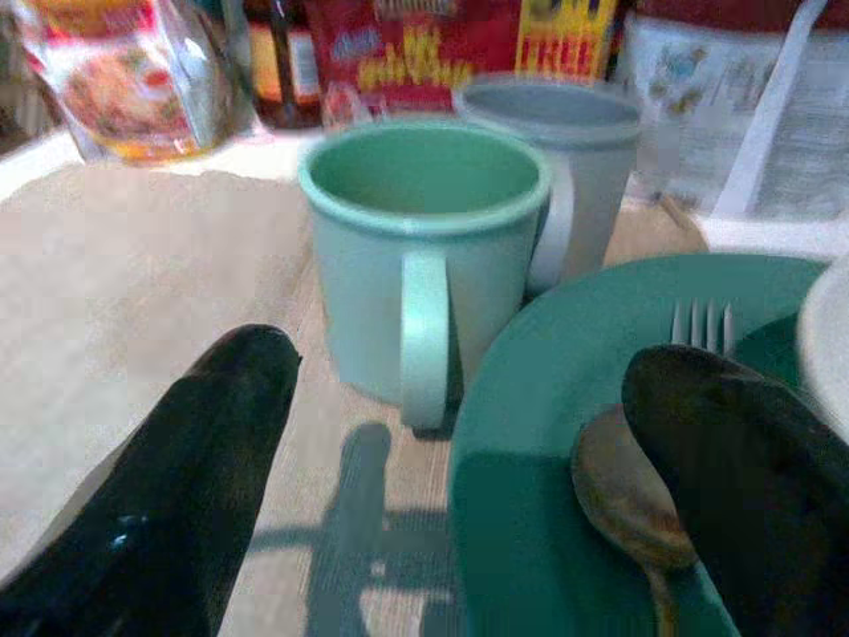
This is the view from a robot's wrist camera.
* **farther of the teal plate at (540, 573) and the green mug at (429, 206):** green mug
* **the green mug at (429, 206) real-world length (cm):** 10
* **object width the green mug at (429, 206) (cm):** 7
